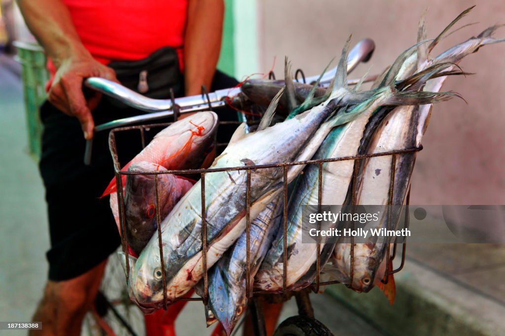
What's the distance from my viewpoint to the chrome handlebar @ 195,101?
~119.3 centimetres
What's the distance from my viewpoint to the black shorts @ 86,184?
~130.3 centimetres
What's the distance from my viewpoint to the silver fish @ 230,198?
~94.9 centimetres
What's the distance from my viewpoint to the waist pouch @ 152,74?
~133.5 centimetres
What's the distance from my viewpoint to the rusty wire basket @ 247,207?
~94.4 centimetres
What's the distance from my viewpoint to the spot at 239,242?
~97.2 centimetres
